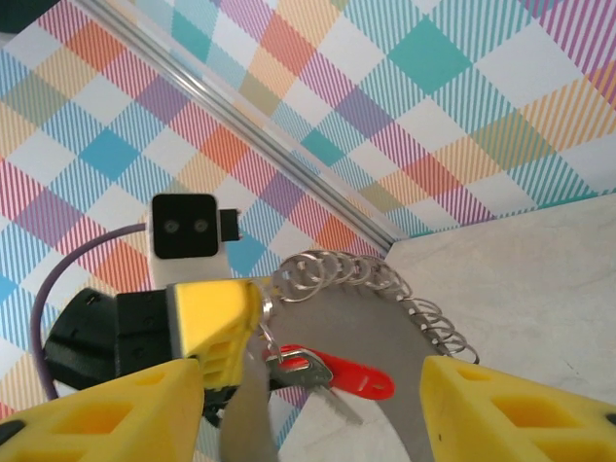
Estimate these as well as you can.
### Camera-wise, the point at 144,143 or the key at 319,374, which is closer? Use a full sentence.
In the depth comparison of the point at 144,143 and the key at 319,374, the closer one is the key at 319,374.

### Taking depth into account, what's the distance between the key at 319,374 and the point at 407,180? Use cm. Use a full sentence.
The estimated distance from the point at 407,180 to the key at 319,374 is 66.6 centimeters.

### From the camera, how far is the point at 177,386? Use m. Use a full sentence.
Looking through the camera, the point at 177,386 is about 0.078 meters away.

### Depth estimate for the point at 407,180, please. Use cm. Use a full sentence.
The point at 407,180 appears at a camera distance of 77.1 centimeters.

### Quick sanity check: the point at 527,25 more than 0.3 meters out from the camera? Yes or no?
Yes.

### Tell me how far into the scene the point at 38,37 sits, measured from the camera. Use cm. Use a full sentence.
The point at 38,37 lies at roughly 78.5 centimeters from the camera.

